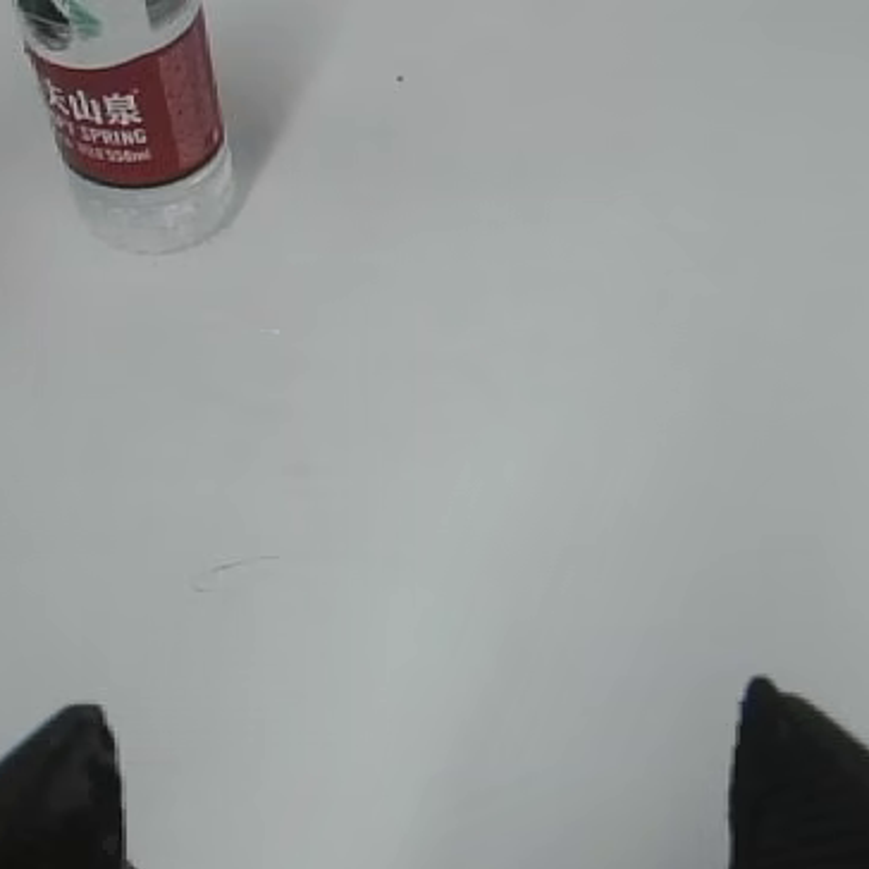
How far left or right of the fingertips is the bottle at (132, 118) (centimetres)? No need to be exact. 10 cm to the left
How far forward must the end effector still travel before its fingertips draw even with the bottle at (132, 118) (centimetres)? No need to be exact. About 34 cm
What's the vertical misalignment between the gripper heading and the bottle at (132, 118), seen in the wrist cam (centimetres)? No need to be exact. 3 cm up
